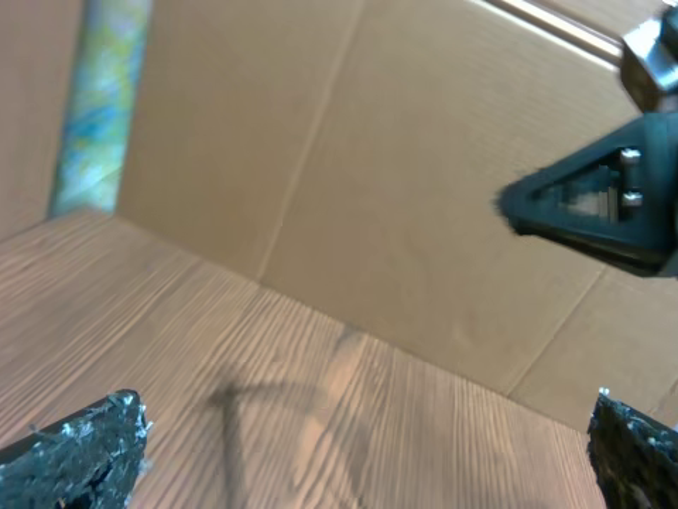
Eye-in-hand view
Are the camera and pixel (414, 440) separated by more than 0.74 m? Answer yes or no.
no
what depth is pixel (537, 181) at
0.223 m
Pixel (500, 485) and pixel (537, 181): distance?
0.401 m
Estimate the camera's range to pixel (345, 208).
0.561 m
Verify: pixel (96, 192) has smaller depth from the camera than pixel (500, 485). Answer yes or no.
no
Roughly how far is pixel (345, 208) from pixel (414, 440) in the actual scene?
0.278 m
